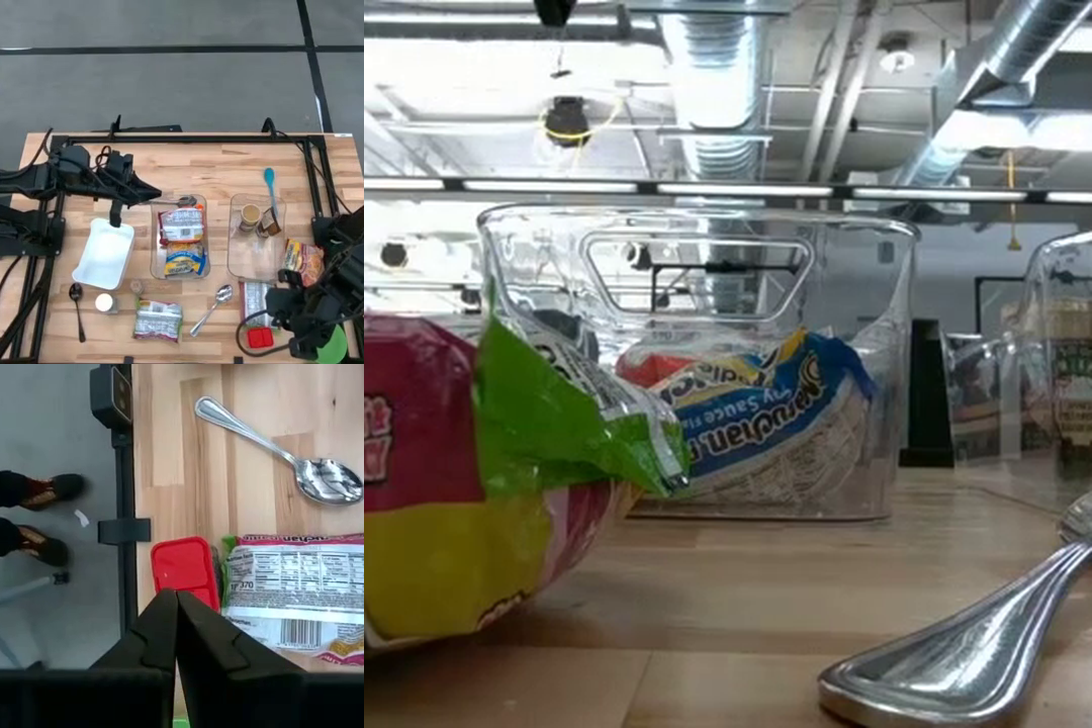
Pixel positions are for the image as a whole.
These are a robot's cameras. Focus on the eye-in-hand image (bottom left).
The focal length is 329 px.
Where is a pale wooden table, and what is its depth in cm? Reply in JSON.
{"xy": [170, 465], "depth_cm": 34.6}
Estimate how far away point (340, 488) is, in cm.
27.7
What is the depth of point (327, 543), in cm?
27.0
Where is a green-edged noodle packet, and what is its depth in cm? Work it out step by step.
Pixel: (298, 597)
Edges: (301, 537), (301, 652)
Apparent size = 652 - 537 = 115 px
True size: about 9.5 cm
Distance from the camera = focal length * true size / apparent size = 329 * 9.5 / 115 = 27.2 cm
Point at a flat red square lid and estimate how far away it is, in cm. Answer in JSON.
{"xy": [183, 570], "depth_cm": 25.3}
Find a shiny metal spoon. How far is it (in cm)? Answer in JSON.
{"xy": [282, 450], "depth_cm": 30.7}
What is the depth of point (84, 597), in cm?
127.7
